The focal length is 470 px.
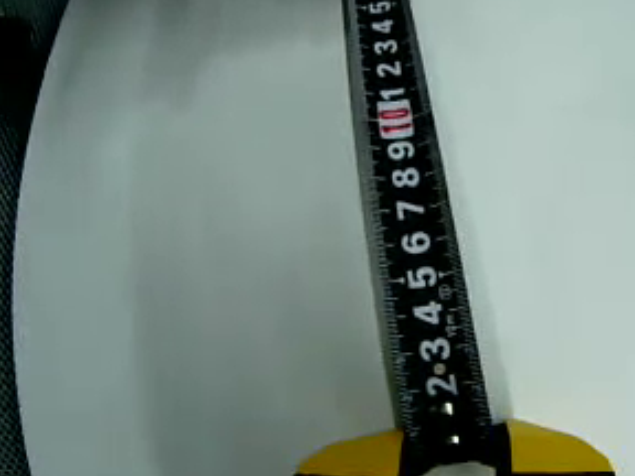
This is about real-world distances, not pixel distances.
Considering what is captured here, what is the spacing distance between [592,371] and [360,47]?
12.6 centimetres

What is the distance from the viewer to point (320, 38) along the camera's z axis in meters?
0.171

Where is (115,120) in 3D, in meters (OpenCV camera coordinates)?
(-0.096, -0.050, 0.197)

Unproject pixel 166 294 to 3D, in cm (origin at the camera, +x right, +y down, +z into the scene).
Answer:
(-5.6, 2.1, 16.5)

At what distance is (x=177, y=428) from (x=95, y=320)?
0.181 ft

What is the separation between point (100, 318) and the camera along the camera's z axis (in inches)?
6.82

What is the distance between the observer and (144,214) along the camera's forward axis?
6.96 inches

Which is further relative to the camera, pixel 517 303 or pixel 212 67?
pixel 212 67

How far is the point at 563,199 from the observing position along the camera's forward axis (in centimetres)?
12.6

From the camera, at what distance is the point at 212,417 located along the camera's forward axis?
0.489 feet

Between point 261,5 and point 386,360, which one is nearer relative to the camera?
point 386,360

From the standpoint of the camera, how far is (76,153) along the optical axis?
0.201 m

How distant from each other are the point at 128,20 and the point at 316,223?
0.532 feet

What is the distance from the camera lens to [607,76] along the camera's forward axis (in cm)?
12.9

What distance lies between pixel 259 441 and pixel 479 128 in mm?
124

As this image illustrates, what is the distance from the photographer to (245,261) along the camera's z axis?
6.18 inches

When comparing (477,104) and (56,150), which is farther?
(56,150)
